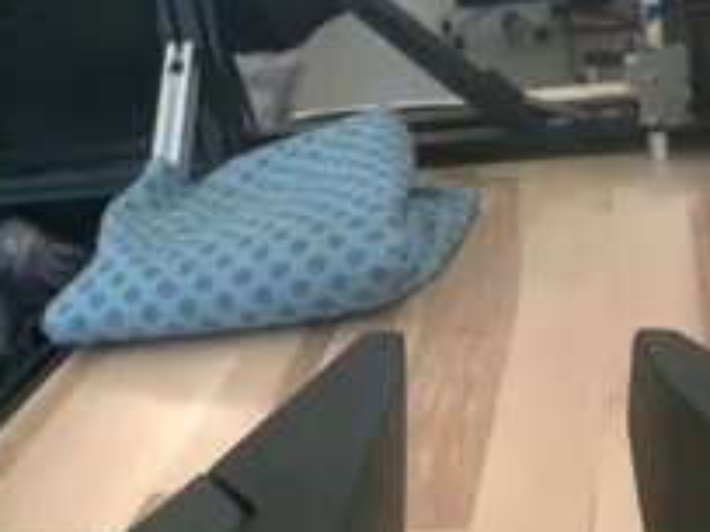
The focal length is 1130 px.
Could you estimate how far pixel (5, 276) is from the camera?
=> 29.6 inches, roughly.
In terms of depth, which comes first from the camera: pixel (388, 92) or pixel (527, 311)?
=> Should be pixel (527, 311).
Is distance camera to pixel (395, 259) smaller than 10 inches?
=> no
